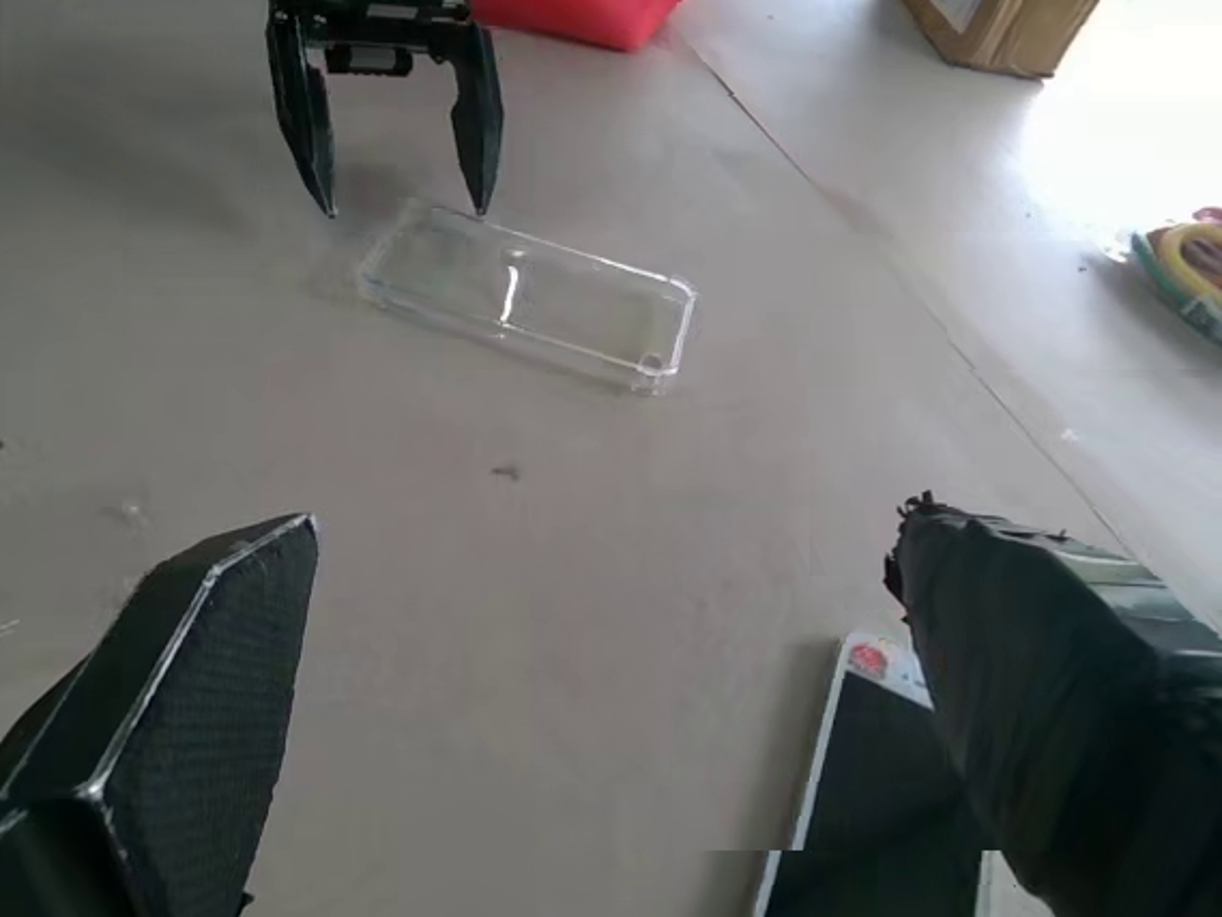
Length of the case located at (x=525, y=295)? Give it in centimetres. It comes to about 12.6 cm.
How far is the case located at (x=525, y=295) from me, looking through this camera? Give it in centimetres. Roughly 32.6 cm.
